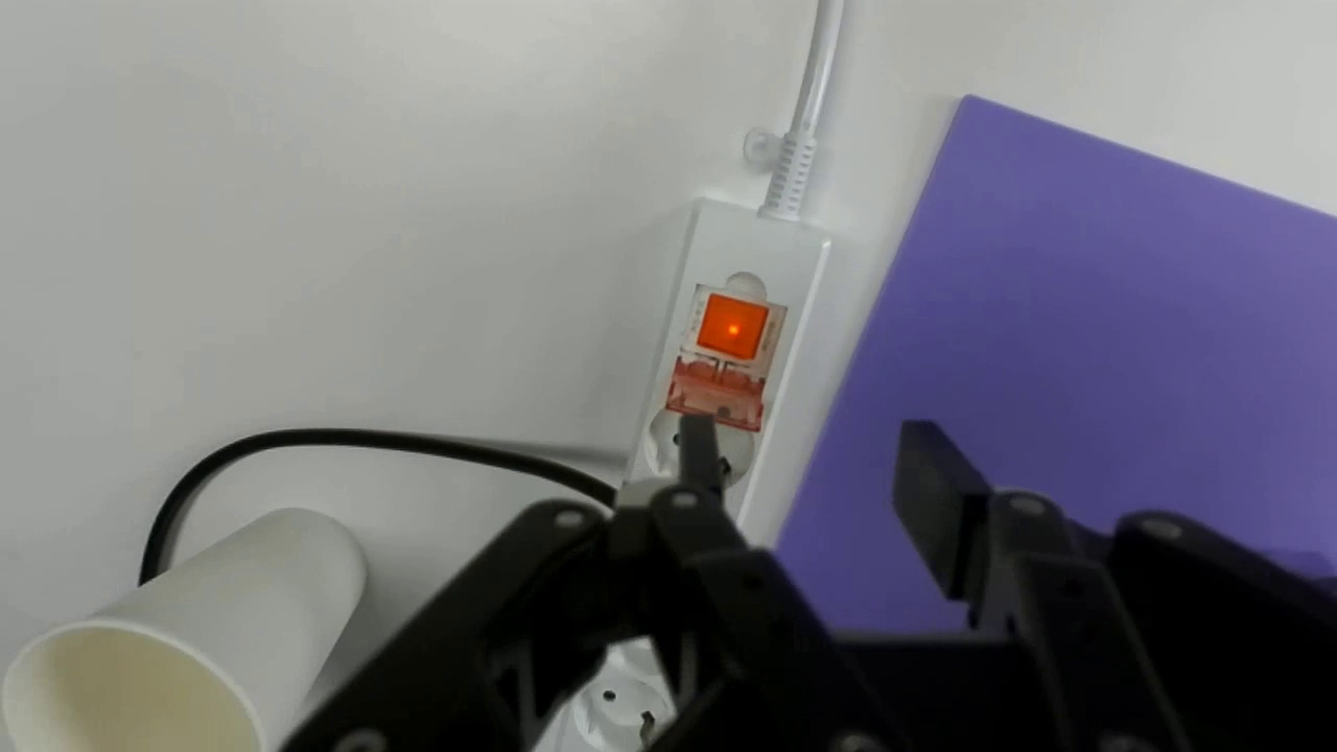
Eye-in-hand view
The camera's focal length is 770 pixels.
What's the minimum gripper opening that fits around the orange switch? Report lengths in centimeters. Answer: 2.2 centimetres
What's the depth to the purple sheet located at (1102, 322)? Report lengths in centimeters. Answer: 30.0 centimetres
